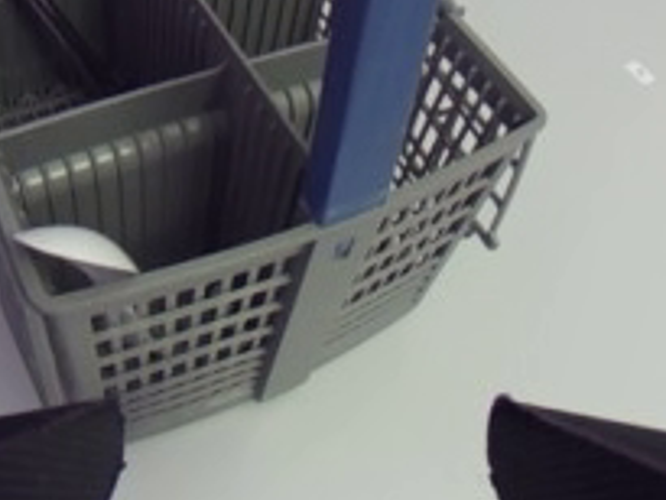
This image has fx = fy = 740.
What is the distance between the camera and the surface at (x=53, y=4), in m?

approx. 0.248 m

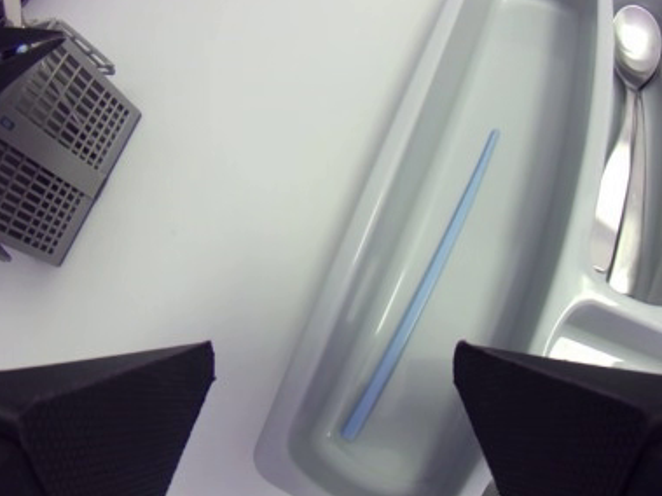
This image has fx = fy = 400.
What is the distance between the camera and the surface at (x=325, y=348), in m?

approx. 0.155 m

